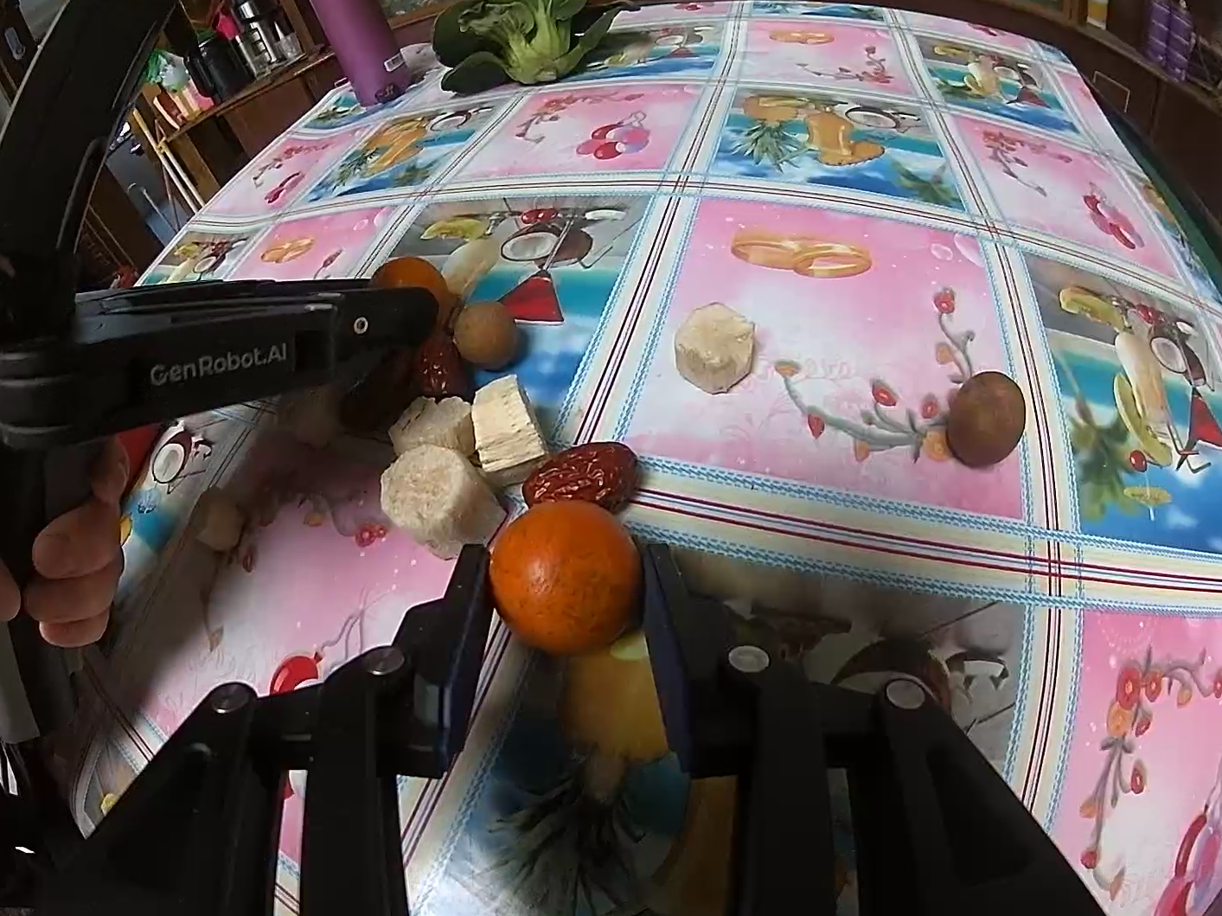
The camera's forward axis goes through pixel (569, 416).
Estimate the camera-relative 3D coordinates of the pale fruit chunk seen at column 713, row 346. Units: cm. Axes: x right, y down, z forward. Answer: (4.2, -2.2, 14.7)
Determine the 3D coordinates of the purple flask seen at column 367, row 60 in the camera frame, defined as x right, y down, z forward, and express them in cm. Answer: (-19.8, -36.0, 41.5)
